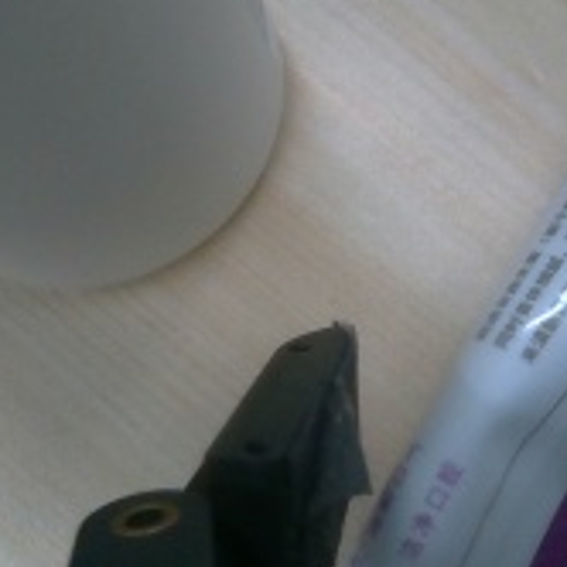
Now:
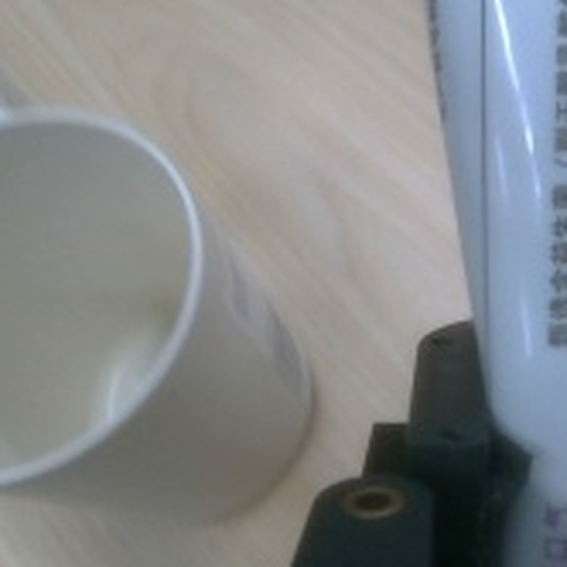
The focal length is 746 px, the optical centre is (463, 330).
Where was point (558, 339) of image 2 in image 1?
moved
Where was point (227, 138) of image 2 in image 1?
out of view
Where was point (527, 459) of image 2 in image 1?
moved
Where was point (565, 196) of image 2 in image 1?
moved
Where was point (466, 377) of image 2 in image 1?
on the gripper
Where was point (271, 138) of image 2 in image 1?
out of view
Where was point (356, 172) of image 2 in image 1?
out of view
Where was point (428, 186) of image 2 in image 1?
out of view
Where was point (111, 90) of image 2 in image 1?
out of view
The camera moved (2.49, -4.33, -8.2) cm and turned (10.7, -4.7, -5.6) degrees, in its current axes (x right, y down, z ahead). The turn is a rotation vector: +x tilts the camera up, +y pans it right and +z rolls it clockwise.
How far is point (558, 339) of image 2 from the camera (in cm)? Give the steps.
Match in image 1: it moved, so can't triangulate
Estimated depth ≈ 7.1 cm
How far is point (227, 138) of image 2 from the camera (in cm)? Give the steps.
Match in image 1: out of view, so can't triangulate
Estimated depth ≈ 26.5 cm
